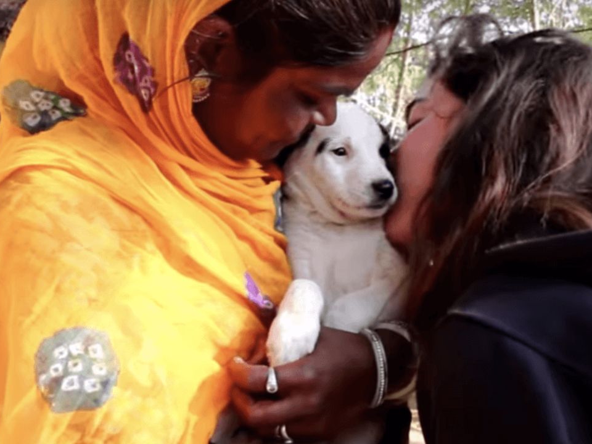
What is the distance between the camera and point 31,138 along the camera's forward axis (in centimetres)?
127

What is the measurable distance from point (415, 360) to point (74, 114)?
2.45 ft

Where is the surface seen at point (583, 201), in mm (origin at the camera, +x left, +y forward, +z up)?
(-371, 1017, 26)

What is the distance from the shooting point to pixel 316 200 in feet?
5.61

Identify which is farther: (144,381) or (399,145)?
(399,145)

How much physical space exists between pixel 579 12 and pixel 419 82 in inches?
115

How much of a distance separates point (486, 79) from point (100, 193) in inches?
24.6

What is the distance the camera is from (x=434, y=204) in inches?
47.0

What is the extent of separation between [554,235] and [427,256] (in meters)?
0.34

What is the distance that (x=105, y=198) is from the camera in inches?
49.6

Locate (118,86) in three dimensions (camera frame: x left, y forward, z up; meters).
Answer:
(0.30, 1.35, 0.23)

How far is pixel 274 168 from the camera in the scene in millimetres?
1659

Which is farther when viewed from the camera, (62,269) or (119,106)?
(119,106)

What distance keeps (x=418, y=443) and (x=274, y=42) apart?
287cm

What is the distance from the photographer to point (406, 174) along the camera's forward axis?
1563 mm

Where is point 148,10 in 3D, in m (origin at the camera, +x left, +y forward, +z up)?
(0.24, 1.33, 0.35)

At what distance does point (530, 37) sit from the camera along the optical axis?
1270 millimetres

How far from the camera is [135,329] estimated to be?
3.84 ft

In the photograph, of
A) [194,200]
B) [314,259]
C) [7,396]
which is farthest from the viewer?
[314,259]

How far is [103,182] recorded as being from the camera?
4.16ft

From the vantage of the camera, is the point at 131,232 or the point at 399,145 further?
the point at 399,145

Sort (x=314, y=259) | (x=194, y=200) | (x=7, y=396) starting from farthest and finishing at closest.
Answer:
(x=314, y=259)
(x=194, y=200)
(x=7, y=396)

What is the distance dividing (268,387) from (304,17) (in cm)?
60
